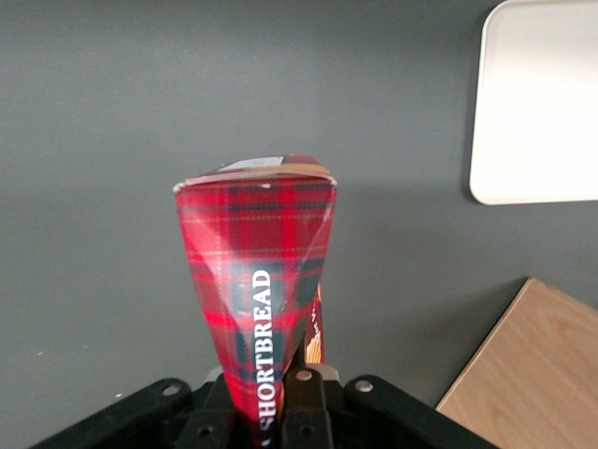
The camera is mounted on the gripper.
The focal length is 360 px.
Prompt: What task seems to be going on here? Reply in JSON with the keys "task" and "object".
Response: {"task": "gripping or moving an item", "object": "red tartan shortbread package"}

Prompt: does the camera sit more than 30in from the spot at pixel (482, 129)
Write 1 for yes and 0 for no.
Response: 0

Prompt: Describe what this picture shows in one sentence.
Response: A black gripper holds a red tartan package labelled "SHORTBREAD" over a grey surface, with a white tray-like object and a light wooden piece to the right.

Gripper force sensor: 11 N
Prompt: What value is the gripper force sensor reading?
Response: The gripper force sensor reads 11 N.

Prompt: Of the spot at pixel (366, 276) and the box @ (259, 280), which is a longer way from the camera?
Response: spot at pixel (366, 276)

